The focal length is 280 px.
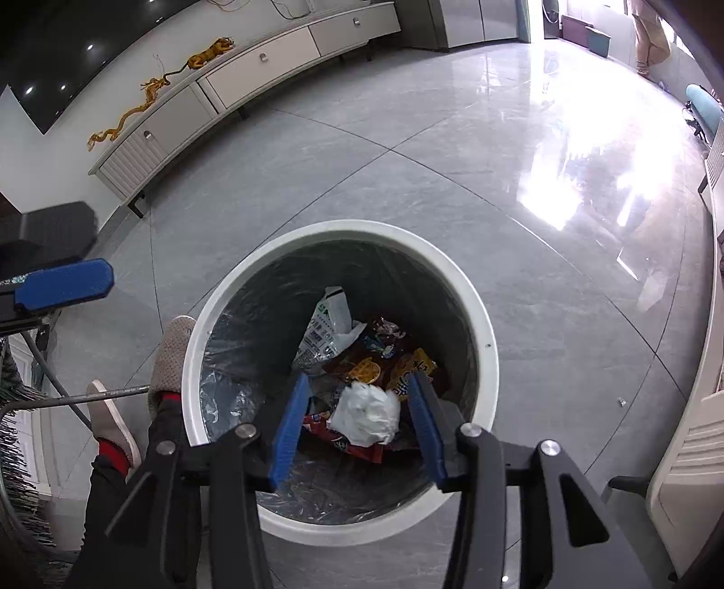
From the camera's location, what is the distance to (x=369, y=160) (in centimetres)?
65.1

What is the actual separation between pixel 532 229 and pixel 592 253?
14.0 centimetres

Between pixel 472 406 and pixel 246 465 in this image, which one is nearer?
pixel 246 465

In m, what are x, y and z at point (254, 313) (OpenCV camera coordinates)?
(-0.099, 0.008, 0.252)

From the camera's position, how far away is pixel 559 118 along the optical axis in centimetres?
57.6

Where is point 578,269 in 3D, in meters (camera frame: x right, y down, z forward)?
(0.404, -0.065, 0.391)

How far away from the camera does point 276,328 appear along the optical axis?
0.276 metres

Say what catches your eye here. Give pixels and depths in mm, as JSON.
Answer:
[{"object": "bin", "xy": [486, 362], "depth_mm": 142}, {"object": "feather-light crumpled tissue", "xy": [367, 413], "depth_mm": 211}]

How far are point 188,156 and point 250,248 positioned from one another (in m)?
1.032

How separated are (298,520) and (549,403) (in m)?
0.374

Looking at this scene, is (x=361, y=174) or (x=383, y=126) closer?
(x=361, y=174)

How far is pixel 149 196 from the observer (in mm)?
1076

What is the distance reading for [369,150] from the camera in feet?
2.202

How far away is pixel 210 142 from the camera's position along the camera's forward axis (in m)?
1.091

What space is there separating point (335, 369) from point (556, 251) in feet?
1.488

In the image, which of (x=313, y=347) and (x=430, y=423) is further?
(x=313, y=347)

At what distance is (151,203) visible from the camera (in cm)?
101.5

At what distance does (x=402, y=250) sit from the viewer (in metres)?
0.198
